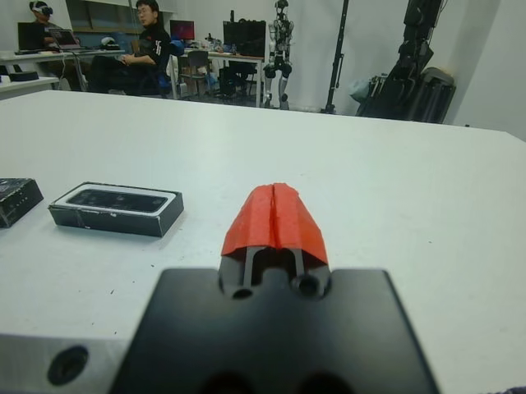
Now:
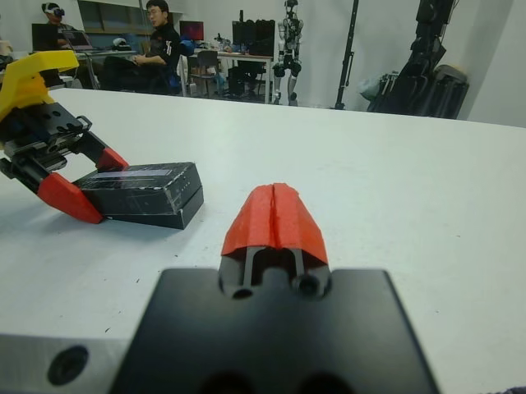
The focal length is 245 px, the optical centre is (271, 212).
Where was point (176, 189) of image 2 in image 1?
moved
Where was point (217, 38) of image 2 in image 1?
[208, 38]
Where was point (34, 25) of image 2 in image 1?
[20, 24]
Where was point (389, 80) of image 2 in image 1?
[378, 82]
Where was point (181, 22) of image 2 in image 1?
[171, 21]
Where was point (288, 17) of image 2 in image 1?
[278, 18]
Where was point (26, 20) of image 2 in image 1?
[12, 19]
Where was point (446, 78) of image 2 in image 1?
[434, 80]
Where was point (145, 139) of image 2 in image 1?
[128, 144]
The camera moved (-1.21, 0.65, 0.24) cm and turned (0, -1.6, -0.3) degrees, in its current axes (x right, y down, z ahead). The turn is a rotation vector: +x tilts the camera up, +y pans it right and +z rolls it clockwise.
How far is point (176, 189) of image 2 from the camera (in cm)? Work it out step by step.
Same point in image 1: it moved, so can't triangulate
Depth by eye ≈ 20.8 cm
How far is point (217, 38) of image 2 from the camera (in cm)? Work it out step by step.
Same point in image 1: (208, 38)
Lens distortion: small
Without the rotation = (208, 38) rotated by (0, 1.6, 0.3) degrees = (216, 39)
Disparity in x = 216 − 217 = -1 px, too small to triangulate
Depth by eye ≈ 321.6 cm
